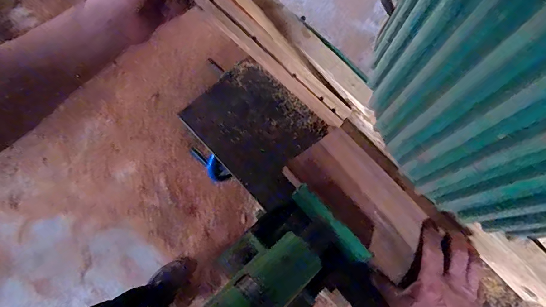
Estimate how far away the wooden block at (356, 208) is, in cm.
47.3
